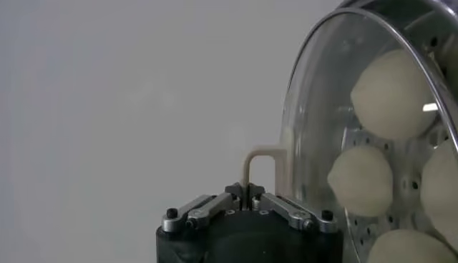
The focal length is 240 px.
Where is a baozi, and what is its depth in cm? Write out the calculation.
Position in the image: (360, 180)
Endpoints: (359, 146), (359, 215)
Apparent size = 215 - 146 = 69 px
Physical size ~ 7.2 cm
Depth = focal length * physical size / apparent size = 240 * 7.2 / 69 = 25.0 cm
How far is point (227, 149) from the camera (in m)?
0.513
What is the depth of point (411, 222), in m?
0.212
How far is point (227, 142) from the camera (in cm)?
51.4
